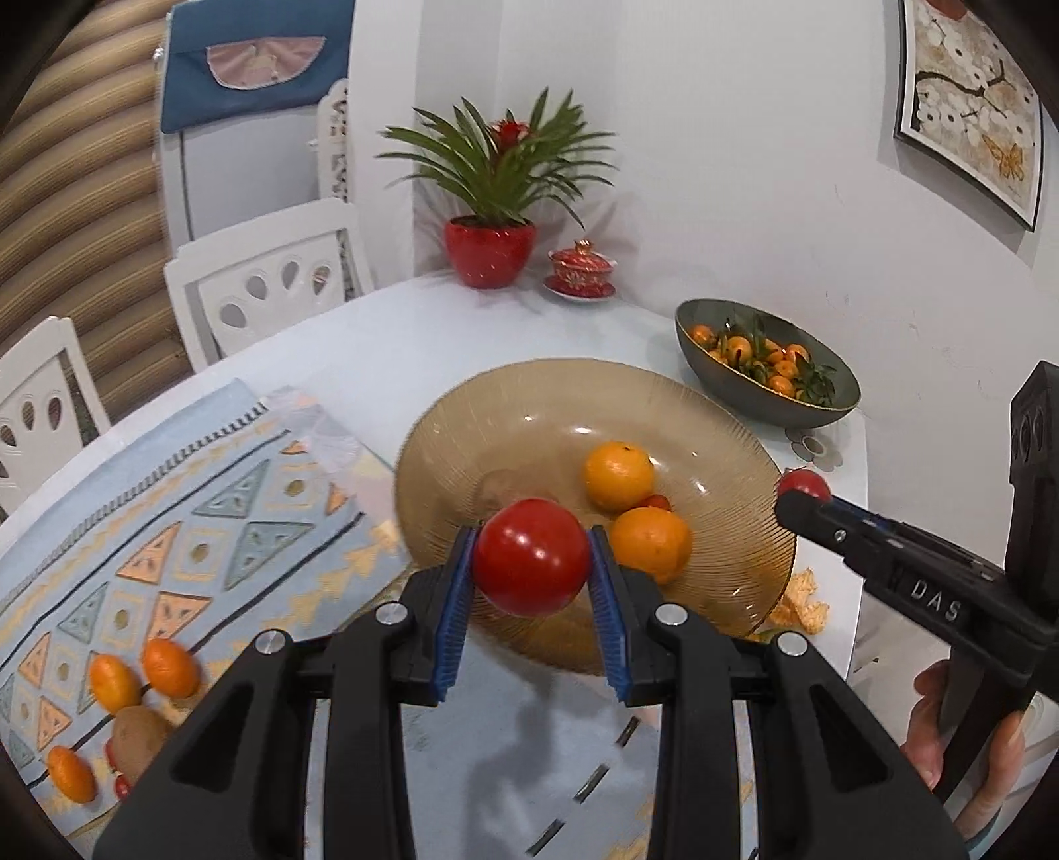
Turn the image a quarter turn anticlockwise: which of the red potted plant at (509, 165) or the red tomato at (531, 559) is then nearer the left-hand edge? -> The red potted plant
If the red tomato at (531, 559) gets picked up only if it is not closer to the camera than the red potted plant at (509, 165), does the red tomato at (531, 559) get picked up? -> No
